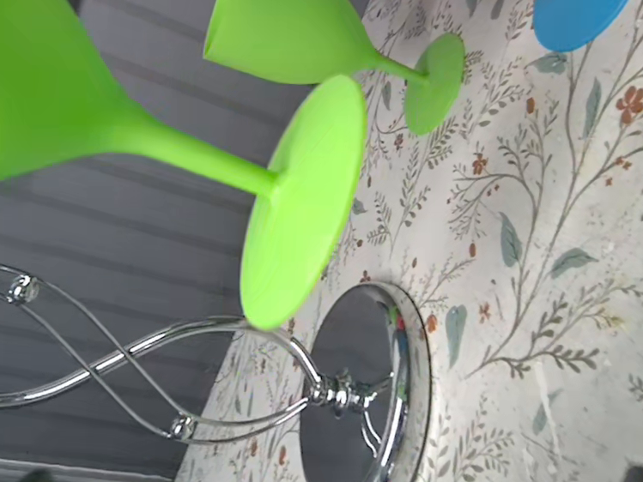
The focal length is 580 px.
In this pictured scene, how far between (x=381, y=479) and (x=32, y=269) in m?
0.524

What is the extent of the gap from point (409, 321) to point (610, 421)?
15.8 cm

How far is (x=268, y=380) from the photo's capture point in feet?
1.978

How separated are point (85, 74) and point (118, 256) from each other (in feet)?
1.997

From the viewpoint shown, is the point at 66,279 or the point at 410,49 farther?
the point at 66,279

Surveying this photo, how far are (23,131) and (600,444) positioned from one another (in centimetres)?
23.4

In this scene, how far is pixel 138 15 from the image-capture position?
0.592 metres

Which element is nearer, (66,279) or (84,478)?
(66,279)

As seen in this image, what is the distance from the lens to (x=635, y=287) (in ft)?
0.784

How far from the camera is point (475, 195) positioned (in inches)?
13.86

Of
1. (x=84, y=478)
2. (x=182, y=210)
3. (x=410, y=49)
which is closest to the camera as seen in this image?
(x=410, y=49)

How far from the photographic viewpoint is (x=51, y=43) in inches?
5.20

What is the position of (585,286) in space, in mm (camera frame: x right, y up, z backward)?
(119, -18, -262)

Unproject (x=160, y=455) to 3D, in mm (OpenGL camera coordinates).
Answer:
(-231, -284, -878)

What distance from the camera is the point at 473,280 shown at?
33.6 cm

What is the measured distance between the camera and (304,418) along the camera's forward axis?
448 millimetres

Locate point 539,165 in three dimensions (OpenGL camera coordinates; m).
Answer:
(0.117, 0.039, -0.306)

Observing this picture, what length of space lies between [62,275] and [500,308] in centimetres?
57.2

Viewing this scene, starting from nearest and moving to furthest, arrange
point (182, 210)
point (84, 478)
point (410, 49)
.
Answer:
point (410, 49)
point (182, 210)
point (84, 478)

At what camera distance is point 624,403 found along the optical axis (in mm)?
234

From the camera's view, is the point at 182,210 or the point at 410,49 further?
the point at 182,210

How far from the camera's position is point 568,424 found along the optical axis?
25.7 cm

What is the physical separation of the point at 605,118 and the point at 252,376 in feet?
1.549
